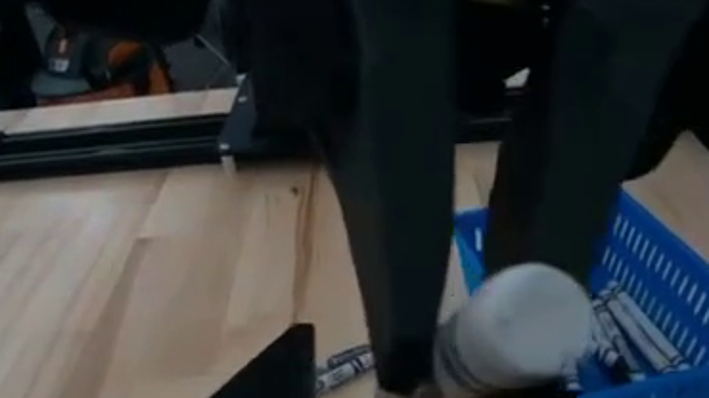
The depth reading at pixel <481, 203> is 49.7 cm.
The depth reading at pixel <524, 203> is 7.5 cm.
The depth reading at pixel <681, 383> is 27.2 cm.
